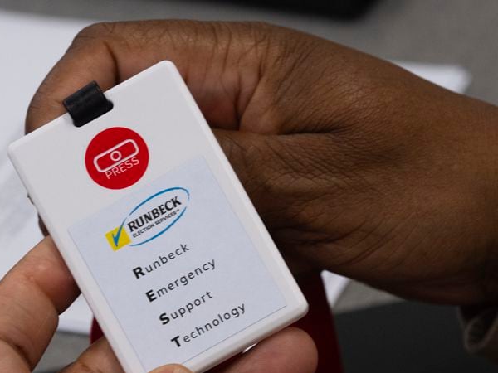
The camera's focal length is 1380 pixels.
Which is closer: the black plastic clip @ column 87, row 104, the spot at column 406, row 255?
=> The black plastic clip @ column 87, row 104.
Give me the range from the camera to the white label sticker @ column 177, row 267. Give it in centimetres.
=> Roughly 41.1 centimetres.
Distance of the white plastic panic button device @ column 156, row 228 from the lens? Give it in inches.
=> Roughly 16.3 inches.
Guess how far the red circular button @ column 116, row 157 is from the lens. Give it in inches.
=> Roughly 16.5 inches.
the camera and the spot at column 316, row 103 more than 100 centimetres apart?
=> Nope.
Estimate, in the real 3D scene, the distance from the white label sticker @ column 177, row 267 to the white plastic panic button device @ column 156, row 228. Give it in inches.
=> Roughly 0.5 inches.
